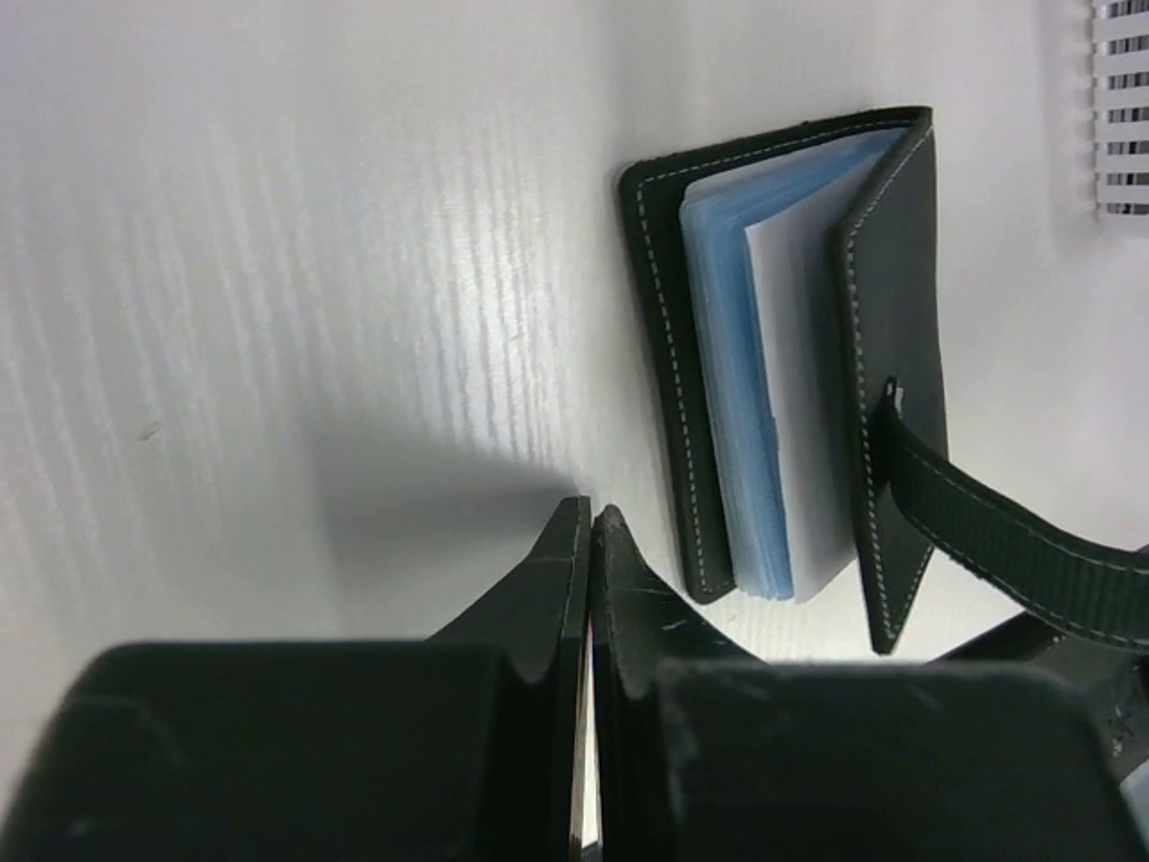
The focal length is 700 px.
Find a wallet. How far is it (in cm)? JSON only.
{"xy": [783, 246], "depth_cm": 13.0}
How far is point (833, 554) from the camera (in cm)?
15.9
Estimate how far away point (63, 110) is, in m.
0.093
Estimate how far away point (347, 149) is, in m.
0.112
